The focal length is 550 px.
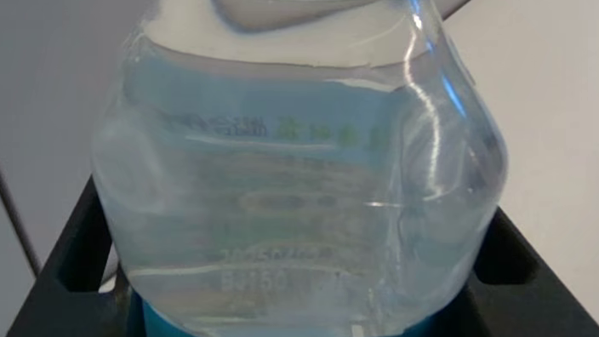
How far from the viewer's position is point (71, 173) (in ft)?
0.712

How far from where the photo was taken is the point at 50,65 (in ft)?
0.604

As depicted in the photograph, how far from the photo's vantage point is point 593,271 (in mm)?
283

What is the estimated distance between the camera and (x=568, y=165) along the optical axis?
0.339m

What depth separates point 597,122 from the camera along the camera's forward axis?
0.371 metres

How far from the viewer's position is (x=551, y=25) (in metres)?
0.465

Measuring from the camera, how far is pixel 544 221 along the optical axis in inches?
12.06

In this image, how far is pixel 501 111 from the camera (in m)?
0.378

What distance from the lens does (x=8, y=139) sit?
0.185m

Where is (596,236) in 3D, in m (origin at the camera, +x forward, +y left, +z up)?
(0.299, -0.149, -0.034)

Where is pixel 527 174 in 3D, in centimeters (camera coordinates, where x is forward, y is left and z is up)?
(33.3, -12.9, -0.3)

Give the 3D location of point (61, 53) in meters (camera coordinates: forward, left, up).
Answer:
(0.186, 0.085, 0.041)
